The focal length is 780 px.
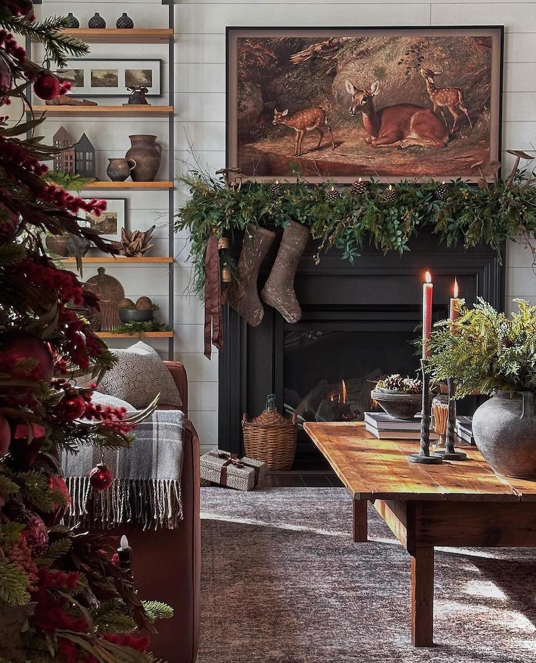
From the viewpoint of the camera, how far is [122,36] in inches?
182

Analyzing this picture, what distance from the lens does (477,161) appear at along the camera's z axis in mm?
4723

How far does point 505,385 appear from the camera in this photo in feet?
7.01

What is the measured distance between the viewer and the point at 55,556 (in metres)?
0.85

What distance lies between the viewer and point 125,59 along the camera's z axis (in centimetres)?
471

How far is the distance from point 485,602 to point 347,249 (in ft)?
7.97

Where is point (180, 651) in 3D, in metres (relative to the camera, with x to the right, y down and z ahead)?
(-0.20, 0.73, 1.78)

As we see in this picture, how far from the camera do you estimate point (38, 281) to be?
0.79 meters

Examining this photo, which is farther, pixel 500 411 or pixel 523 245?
pixel 523 245

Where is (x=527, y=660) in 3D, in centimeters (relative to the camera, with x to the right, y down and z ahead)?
(67, 85, 202)

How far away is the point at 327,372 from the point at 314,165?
1.27 metres

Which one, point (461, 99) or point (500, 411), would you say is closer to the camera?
point (500, 411)

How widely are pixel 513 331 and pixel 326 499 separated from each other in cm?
197

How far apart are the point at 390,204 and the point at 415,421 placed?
74.0 inches

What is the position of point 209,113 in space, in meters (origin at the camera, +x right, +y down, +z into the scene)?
(-0.36, -1.33, 4.78)

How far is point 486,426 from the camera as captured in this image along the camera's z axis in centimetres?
218

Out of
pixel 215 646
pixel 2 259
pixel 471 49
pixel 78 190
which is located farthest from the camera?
pixel 471 49

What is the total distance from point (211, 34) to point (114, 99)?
0.71 meters

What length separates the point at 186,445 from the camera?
5.85ft

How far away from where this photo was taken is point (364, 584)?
8.46 feet

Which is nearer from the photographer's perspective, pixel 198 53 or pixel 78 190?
pixel 78 190

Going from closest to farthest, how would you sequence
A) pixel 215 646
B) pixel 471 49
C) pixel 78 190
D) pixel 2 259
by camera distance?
pixel 2 259
pixel 215 646
pixel 78 190
pixel 471 49

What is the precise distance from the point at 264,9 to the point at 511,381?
341cm
